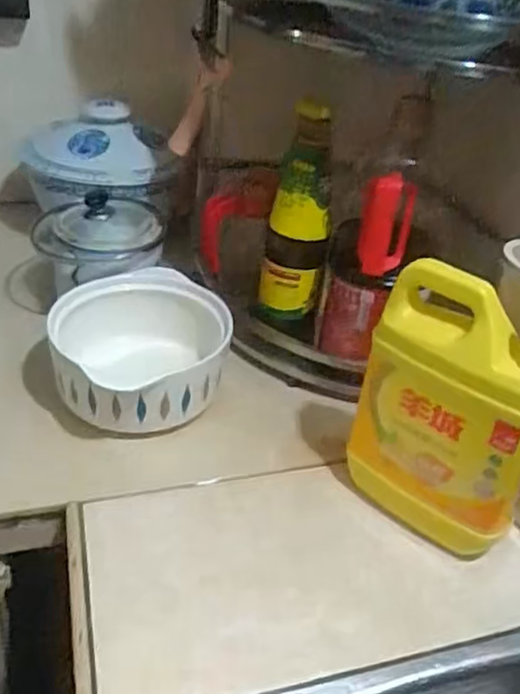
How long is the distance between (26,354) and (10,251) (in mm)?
206

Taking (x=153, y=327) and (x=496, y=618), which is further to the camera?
(x=153, y=327)

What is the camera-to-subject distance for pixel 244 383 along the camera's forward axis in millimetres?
731

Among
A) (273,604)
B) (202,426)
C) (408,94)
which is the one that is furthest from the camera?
(202,426)

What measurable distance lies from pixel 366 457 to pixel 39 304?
18.25 inches

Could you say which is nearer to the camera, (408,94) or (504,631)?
(504,631)

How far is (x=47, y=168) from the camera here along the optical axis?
84.0cm

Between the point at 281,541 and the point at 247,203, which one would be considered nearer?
the point at 281,541

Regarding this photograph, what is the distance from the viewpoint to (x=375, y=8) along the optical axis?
51.7 centimetres

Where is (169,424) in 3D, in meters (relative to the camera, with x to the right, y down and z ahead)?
(-0.086, 0.073, 0.657)

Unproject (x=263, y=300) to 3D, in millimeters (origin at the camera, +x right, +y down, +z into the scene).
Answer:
(4, -52, 753)

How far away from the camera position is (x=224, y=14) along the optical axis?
638 millimetres

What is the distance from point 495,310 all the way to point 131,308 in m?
0.394

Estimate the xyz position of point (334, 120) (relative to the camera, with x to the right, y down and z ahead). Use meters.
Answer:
(0.073, -0.222, 0.649)

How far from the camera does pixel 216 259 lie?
2.649 ft

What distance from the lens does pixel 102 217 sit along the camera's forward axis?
2.447 ft

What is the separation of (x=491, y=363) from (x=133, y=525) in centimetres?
32.0

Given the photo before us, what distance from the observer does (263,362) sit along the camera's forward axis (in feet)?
2.438

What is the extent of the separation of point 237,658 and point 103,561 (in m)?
0.132

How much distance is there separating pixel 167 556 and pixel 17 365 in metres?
0.320

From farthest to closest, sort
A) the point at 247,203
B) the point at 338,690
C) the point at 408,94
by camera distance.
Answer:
the point at 247,203 → the point at 408,94 → the point at 338,690

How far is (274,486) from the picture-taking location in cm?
62.3

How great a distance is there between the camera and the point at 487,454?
0.498 m
